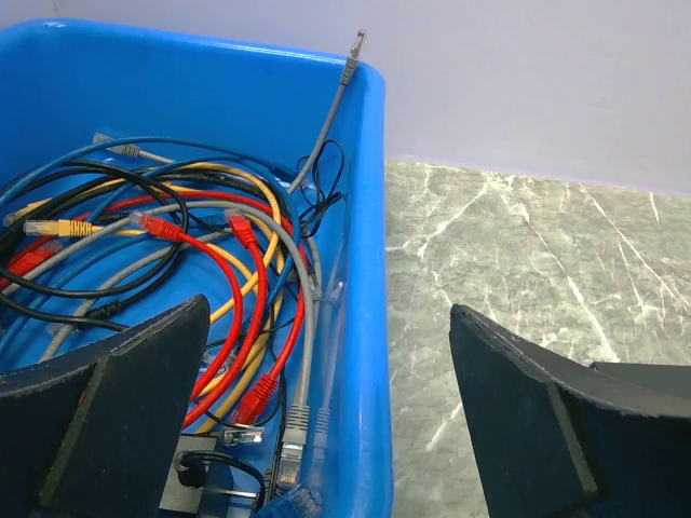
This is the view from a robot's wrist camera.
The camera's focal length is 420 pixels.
[request] From the camera's point of view, is pixel (539, 298) or pixel (183, 329) farther away?
[reply] pixel (539, 298)
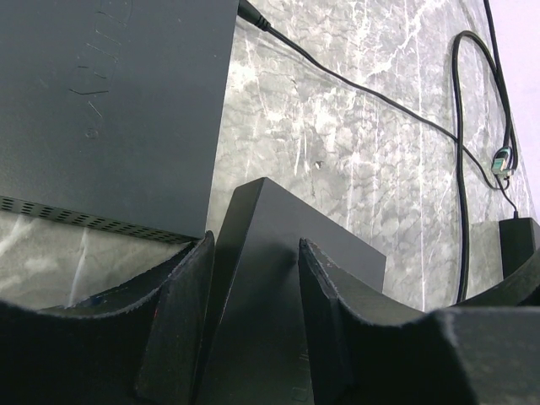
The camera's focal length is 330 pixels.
[request] From the camera's point of view, is pixel (476, 305) or pixel (183, 98) farther away?
[reply] pixel (476, 305)
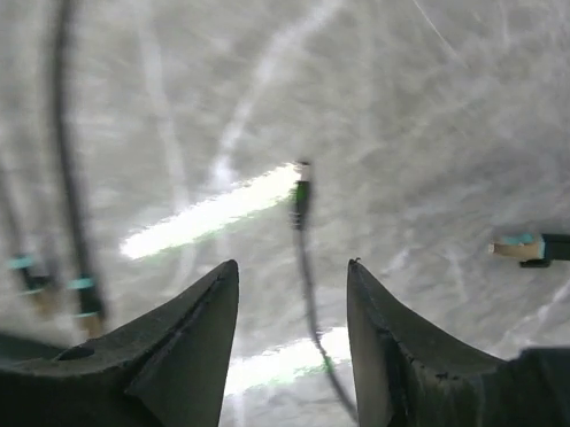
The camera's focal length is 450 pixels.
[request] From the camera's point of view, is pixel (317, 292) or pixel (480, 30) farther away?
[reply] pixel (317, 292)
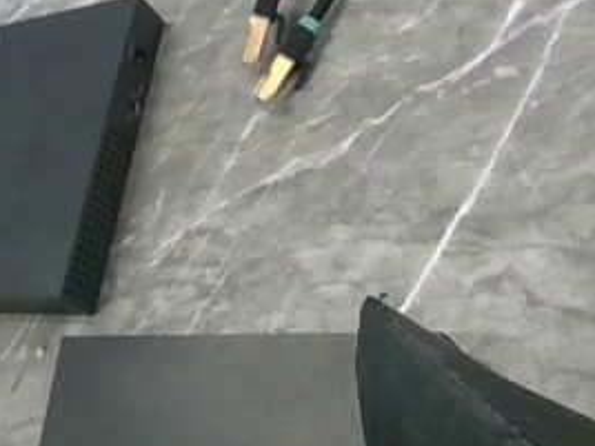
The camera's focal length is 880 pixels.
[request] From the camera's point of view, is pixel (447, 433) or pixel (76, 245) farther away?
[reply] pixel (76, 245)
